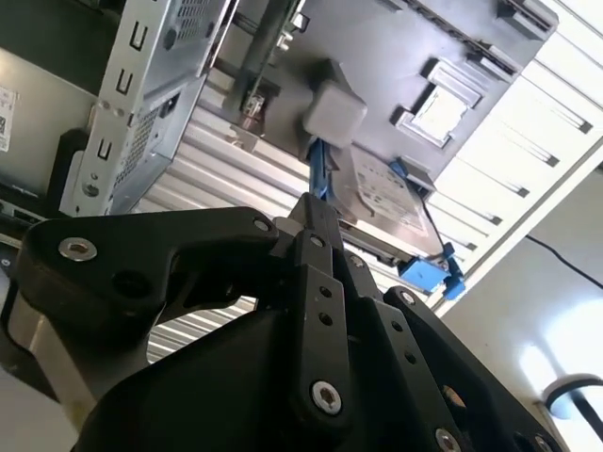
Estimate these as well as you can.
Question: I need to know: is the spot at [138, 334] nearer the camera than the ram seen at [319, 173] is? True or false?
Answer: True.

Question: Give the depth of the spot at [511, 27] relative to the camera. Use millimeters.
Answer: 302 mm.

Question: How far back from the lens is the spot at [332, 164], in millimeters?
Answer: Roughly 286 mm from the viewpoint.

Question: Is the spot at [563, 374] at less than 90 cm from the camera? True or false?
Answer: False.

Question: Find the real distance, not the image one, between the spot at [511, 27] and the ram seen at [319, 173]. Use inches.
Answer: Roughly 8.0 in.

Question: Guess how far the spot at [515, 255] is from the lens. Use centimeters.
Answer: It's roughly 140.1 cm from the lens.

